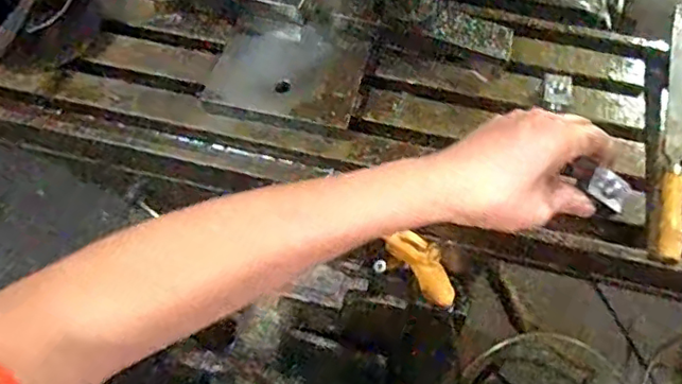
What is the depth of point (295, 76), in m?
0.530
